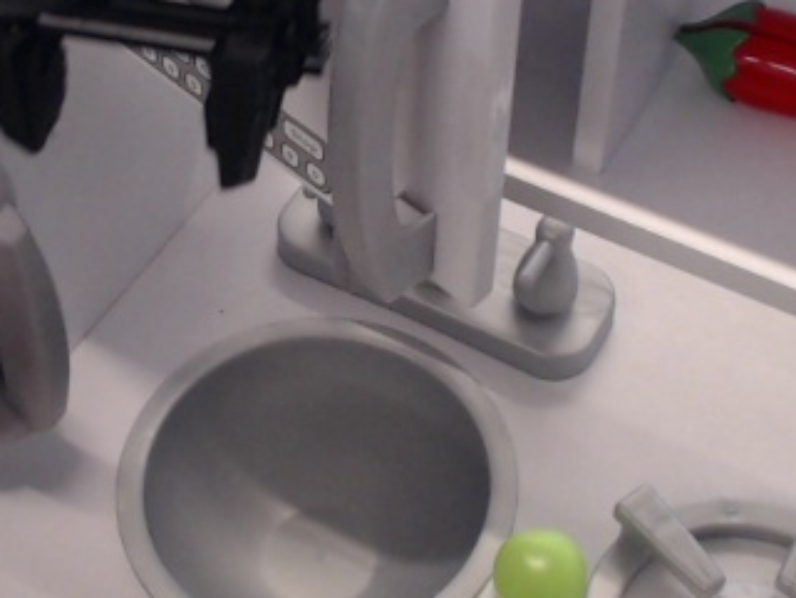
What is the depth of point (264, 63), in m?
0.36
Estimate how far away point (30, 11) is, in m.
0.37
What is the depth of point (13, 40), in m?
0.38
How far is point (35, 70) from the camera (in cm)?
39.6
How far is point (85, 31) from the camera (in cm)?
37.4
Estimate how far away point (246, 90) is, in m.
0.36
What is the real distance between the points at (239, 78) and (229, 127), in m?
0.02
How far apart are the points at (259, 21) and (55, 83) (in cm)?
8.2
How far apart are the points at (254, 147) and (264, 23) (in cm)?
3.7
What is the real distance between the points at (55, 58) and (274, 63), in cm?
7.5
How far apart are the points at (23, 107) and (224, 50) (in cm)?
6.6
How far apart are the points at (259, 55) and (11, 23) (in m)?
0.07
